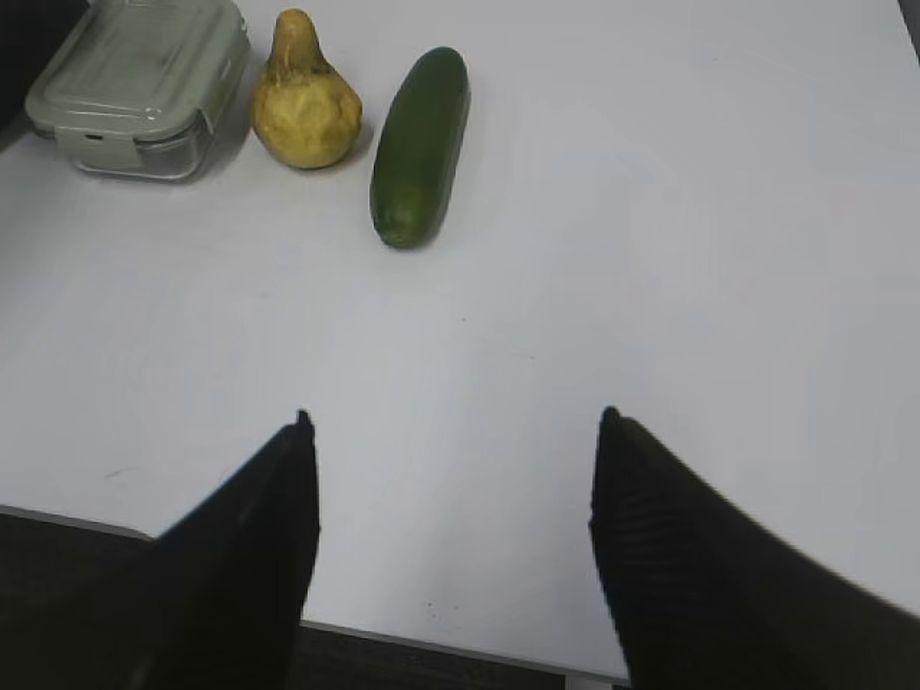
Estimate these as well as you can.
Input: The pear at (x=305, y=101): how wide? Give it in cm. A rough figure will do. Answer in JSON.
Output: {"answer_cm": 6}
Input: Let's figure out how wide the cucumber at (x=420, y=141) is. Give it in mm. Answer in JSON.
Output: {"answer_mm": 50}
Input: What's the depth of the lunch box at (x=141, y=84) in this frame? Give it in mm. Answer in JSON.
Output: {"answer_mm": 411}
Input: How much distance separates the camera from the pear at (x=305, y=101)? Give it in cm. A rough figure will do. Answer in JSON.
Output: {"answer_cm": 42}
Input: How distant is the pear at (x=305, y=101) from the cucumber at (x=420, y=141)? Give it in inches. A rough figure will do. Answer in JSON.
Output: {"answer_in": 3}
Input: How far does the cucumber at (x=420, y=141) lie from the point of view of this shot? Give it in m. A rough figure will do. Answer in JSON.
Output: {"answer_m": 0.43}
